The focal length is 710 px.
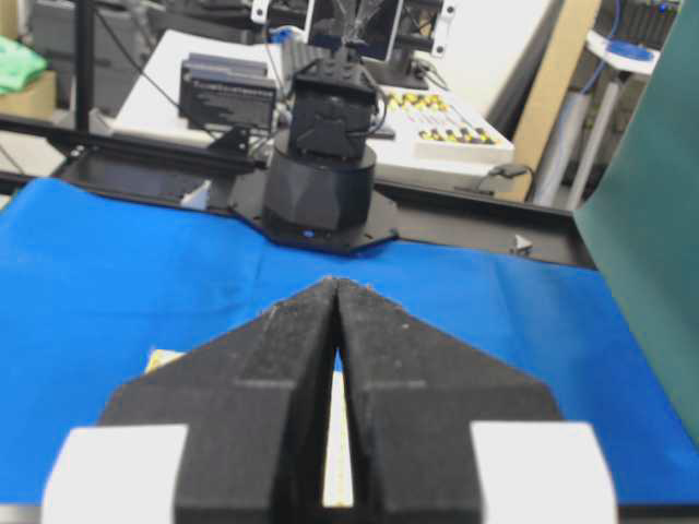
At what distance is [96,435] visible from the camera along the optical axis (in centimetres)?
7.3

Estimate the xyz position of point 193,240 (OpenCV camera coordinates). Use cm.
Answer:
(-16.4, -3.4, 77.0)

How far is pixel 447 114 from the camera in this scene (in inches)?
51.09

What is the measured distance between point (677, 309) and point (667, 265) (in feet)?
0.132

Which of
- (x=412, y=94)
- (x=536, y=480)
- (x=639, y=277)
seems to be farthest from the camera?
(x=412, y=94)

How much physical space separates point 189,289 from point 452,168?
1.839ft

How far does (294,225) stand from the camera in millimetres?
805

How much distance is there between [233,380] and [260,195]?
0.789 meters

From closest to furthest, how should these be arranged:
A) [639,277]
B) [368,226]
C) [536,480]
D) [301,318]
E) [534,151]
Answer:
[536,480] < [301,318] < [639,277] < [368,226] < [534,151]

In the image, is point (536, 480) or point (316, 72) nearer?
point (536, 480)

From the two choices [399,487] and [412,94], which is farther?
[412,94]

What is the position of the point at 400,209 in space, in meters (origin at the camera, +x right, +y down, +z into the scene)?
(0.074, -0.085, 0.951)

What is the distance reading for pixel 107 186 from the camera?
2.854ft

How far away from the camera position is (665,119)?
0.619 meters

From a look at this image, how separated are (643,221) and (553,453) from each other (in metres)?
0.636

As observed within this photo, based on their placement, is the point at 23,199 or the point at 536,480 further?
the point at 23,199

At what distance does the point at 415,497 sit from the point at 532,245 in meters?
0.862

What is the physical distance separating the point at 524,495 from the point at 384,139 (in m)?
1.116

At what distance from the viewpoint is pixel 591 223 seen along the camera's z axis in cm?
75.8

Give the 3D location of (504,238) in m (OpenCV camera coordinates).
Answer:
(0.208, -0.044, 0.929)

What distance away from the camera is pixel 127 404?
0.084 m

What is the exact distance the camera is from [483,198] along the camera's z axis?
38.88 inches

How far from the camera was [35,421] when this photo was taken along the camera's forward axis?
1.679ft
